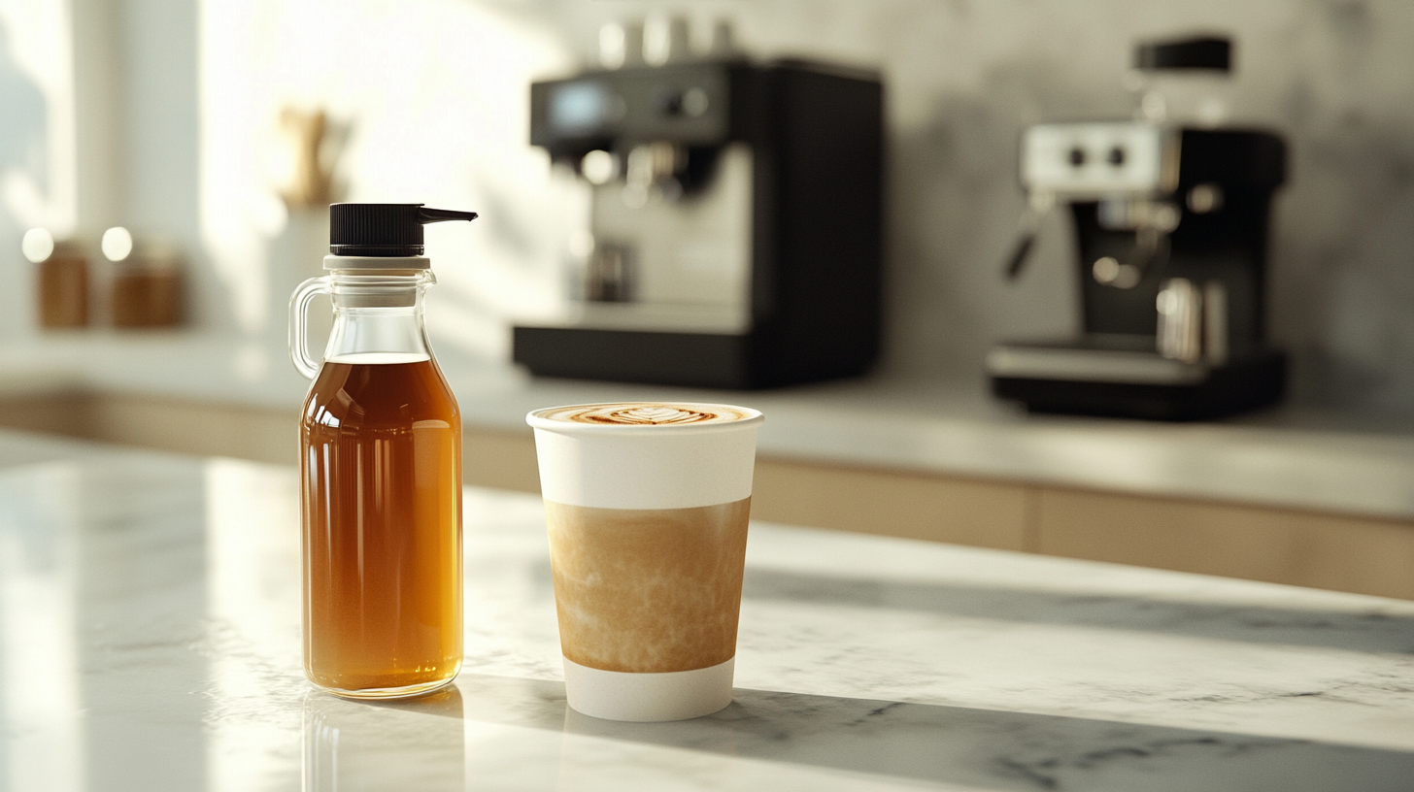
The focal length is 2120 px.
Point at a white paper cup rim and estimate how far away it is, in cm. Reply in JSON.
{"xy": [642, 427], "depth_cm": 78.5}
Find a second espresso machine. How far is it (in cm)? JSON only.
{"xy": [1157, 252], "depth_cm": 215.7}
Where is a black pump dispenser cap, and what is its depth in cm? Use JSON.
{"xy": [384, 228], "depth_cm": 81.0}
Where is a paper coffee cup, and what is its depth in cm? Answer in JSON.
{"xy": [648, 552], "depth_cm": 79.3}
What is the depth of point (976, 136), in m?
2.475
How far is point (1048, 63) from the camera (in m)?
2.399
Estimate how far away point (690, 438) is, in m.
0.788
